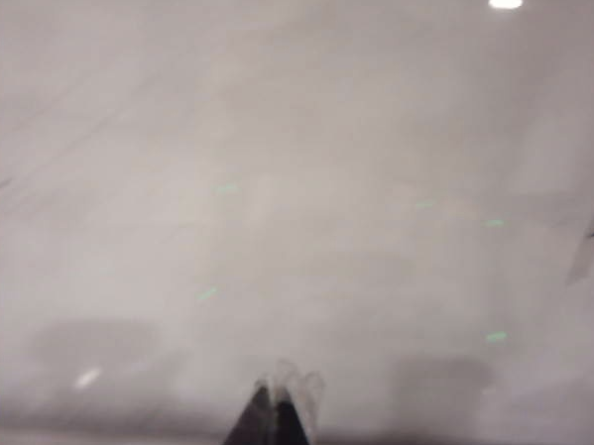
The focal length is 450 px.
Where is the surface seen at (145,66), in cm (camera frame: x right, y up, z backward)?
(-10.0, 10.3, -30.1)

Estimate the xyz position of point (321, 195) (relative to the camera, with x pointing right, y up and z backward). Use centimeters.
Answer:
(1.8, 2.0, -33.1)

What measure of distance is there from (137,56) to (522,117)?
27.1cm

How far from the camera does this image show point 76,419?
0.382 metres

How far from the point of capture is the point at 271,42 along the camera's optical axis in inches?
11.79

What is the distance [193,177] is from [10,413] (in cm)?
25.0

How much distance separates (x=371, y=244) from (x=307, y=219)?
54 mm

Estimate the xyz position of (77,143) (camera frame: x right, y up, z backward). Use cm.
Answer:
(-14.9, 5.4, -31.3)

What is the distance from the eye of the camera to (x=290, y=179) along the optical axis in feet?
1.074

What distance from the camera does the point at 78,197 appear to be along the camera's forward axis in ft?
1.065

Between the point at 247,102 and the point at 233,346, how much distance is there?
0.638 ft

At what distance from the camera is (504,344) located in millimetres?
382

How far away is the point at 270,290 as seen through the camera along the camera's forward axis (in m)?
0.353

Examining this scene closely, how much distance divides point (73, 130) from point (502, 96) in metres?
0.299

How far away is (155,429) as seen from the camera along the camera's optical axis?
397mm

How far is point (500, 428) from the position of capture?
1.345 feet

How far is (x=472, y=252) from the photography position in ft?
1.159

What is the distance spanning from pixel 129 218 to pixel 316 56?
17.7 cm
